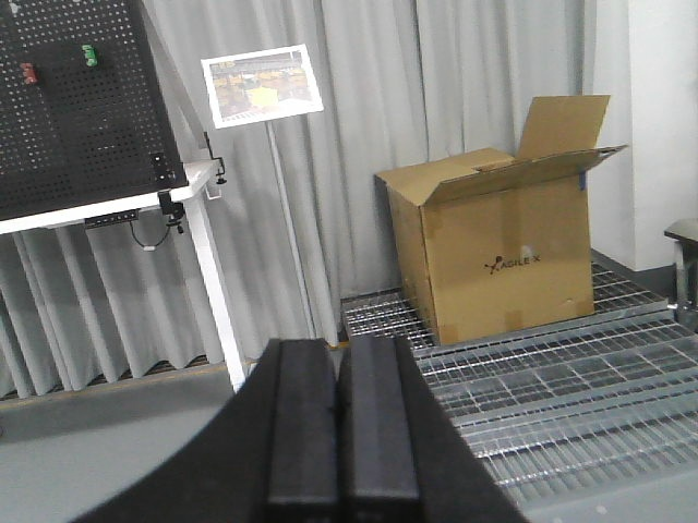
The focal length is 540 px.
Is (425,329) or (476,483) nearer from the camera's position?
(476,483)

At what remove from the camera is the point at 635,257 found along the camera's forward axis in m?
2.145

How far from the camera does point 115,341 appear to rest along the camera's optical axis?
2.139 metres

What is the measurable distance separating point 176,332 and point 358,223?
2.778 feet

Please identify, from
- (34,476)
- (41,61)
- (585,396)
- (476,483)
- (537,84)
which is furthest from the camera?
(537,84)

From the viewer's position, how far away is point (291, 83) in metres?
1.484

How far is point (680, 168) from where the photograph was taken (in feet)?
6.703

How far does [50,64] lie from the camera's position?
4.048 ft

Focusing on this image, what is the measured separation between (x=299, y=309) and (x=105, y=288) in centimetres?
74.9

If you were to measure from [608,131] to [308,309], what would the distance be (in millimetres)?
1351

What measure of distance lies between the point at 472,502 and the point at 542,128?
1.915 meters

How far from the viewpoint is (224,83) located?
1.461m

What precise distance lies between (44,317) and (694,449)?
2147 millimetres

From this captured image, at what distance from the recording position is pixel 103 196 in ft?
4.301

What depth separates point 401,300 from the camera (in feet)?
6.681

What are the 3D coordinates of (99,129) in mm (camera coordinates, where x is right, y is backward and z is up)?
(-557, -1273, 255)

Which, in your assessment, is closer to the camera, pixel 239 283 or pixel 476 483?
pixel 476 483

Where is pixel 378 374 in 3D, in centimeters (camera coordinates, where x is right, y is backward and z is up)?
(0.8, -9.8, -2.5)

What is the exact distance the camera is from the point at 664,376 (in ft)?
4.828

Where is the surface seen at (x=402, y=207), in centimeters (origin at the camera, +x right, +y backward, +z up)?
(21.7, -175.5, 9.7)

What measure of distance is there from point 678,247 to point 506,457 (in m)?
0.945

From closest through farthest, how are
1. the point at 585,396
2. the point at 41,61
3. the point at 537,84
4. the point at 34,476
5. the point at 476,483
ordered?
the point at 476,483 < the point at 41,61 < the point at 585,396 < the point at 34,476 < the point at 537,84

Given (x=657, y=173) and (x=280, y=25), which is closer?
(x=280, y=25)
